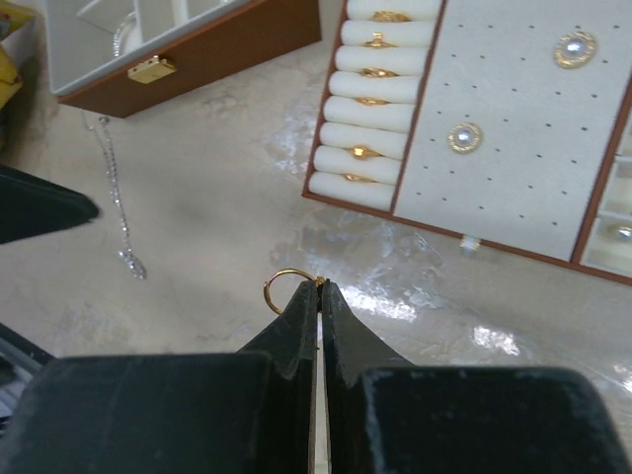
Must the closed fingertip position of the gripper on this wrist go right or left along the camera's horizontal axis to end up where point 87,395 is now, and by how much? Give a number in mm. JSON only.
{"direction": "left", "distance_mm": 18}

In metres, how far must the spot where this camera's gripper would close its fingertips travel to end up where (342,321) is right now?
0.049

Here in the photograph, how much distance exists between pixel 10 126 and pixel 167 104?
12.13 inches

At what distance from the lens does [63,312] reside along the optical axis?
1.463 feet

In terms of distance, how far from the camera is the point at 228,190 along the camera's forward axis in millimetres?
309

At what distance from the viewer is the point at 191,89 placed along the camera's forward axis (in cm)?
32.1

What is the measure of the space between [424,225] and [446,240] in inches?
0.99

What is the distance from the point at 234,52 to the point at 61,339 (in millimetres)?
392

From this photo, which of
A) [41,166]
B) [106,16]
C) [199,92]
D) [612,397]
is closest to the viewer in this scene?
[612,397]

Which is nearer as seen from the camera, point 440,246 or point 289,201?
point 440,246

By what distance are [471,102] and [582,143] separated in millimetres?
54

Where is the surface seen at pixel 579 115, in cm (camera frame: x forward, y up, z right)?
(17.2, 5.7, 11.4)

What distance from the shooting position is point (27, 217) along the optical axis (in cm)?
17.9

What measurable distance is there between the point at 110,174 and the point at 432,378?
430mm

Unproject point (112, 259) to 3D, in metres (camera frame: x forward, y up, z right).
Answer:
(0.393, -0.017, -0.216)

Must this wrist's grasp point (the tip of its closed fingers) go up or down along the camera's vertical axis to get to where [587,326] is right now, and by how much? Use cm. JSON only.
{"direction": "down", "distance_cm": 2.4}

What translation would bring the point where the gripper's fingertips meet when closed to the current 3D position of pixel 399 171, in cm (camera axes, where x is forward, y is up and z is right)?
(6.6, 5.8, 4.3)

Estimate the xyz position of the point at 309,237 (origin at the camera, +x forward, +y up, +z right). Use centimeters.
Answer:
(27.3, 0.4, -1.0)

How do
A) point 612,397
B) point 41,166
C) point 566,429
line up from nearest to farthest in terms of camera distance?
point 566,429 < point 612,397 < point 41,166

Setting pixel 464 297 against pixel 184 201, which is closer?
pixel 464 297

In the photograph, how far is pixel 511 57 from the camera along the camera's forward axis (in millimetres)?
184

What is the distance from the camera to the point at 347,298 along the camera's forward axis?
0.853 feet

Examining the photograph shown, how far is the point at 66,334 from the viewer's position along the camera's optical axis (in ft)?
1.460

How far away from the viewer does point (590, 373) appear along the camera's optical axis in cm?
19.3

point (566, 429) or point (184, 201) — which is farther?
point (184, 201)

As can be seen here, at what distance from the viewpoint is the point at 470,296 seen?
0.220m

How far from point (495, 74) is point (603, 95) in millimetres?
47
